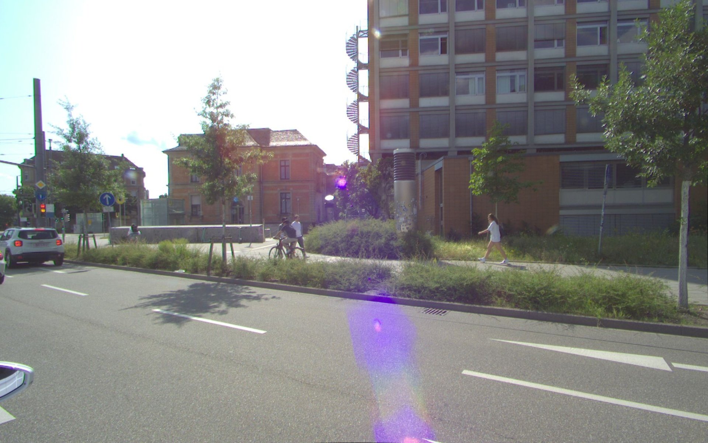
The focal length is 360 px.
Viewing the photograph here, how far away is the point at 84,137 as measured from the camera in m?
18.2

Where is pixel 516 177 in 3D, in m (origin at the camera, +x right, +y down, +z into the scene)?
(7.52, -2.27, 16.75)

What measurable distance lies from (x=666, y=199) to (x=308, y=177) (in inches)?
1401

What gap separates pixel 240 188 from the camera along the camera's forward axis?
39.3ft

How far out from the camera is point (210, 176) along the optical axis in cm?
1180

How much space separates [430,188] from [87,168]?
66.1 feet

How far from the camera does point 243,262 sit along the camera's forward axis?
35.4ft

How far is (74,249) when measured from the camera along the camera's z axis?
20.0m

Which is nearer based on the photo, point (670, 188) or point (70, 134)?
point (70, 134)

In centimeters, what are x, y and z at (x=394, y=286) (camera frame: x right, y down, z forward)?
(88, 126, 809)

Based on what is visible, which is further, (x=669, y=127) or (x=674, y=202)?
(x=674, y=202)

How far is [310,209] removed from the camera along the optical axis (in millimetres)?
46416

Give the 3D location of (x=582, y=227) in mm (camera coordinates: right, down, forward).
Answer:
(12768, -14, 20283)

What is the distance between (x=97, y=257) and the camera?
53.7 ft

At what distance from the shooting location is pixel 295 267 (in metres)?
9.92

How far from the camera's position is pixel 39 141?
23.4 meters

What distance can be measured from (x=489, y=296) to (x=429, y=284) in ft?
4.20

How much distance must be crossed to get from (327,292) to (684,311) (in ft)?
21.5

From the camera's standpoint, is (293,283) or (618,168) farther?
(618,168)

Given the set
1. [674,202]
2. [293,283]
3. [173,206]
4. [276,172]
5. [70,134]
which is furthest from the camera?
[276,172]

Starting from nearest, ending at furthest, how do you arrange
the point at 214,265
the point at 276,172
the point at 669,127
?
1. the point at 669,127
2. the point at 214,265
3. the point at 276,172

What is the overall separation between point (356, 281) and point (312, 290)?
114 centimetres

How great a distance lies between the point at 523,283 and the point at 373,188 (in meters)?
23.4
